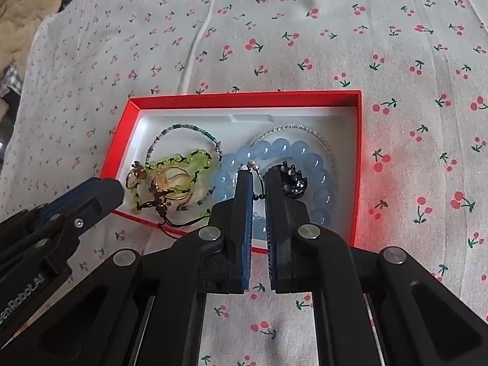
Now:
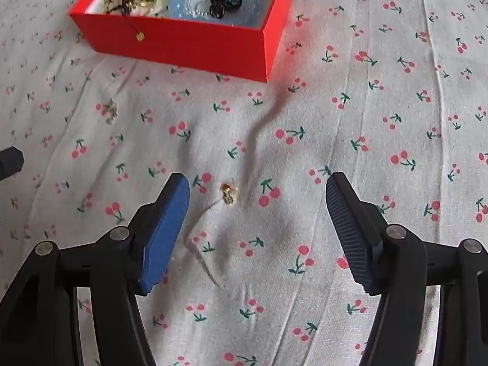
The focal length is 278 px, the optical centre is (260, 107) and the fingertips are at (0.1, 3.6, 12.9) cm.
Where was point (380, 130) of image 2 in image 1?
[479, 291]
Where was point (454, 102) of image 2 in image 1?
out of view
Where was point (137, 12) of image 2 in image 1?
[175, 206]
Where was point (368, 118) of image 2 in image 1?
[467, 282]
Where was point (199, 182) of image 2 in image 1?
out of view
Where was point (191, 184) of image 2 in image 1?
out of view
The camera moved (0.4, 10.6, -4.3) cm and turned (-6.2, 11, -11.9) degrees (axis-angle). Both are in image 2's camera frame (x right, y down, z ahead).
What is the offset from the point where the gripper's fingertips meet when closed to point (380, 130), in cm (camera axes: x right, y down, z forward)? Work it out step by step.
In image 1: (479, 291)
Lens distortion: too large to triangulate
Estimated depth ≈ 17.6 cm
Right of the camera ≈ 8.2 cm
Down from the camera ≈ 1.5 cm
From the fingertips = (right, down, depth) - fingertips = (8.2, 1.5, 17.6) - (0.1, 3.6, 12.9) = (8.1, -2.1, 4.7) cm
Is that point where the fingertips would close? no
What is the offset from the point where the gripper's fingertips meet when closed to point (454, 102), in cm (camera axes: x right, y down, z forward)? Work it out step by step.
In image 1: out of view, so can't triangulate
Estimated depth ≈ 17.8 cm
Right of the camera ≈ 15.2 cm
Down from the camera ≈ -0.4 cm
From the fingertips = (right, down, depth) - fingertips = (15.2, -0.4, 17.8) - (0.1, 3.6, 12.9) = (15.1, -4.0, 4.9) cm
Is that point where the fingertips would close? no
